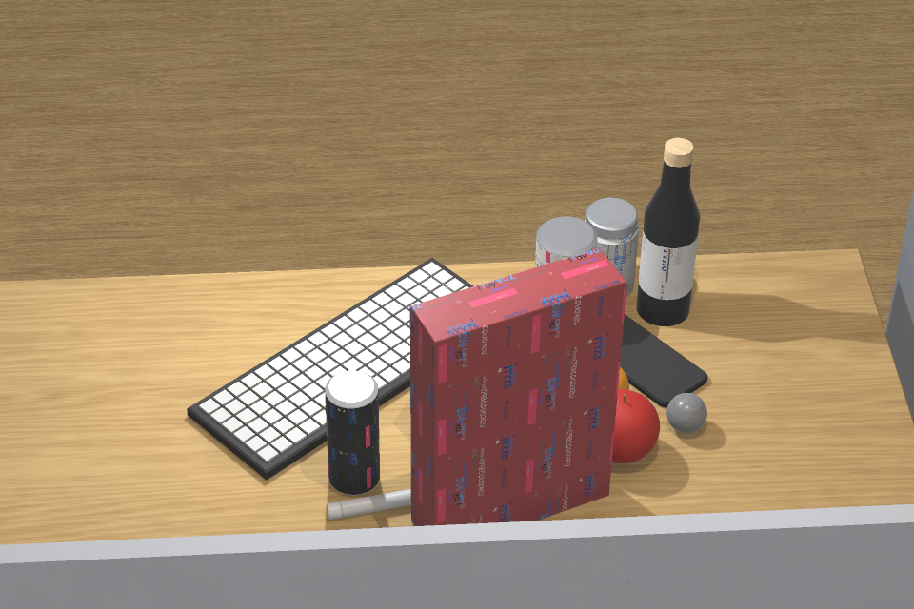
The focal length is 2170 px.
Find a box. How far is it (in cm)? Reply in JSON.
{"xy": [516, 394], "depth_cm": 206.9}
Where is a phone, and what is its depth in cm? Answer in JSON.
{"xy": [656, 365], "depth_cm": 236.7}
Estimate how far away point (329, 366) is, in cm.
234.8
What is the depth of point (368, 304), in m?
2.422
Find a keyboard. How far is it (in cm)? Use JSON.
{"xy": [295, 378], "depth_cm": 233.4}
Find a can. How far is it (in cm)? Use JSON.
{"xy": [352, 432], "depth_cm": 216.4}
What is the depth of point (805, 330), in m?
2.423
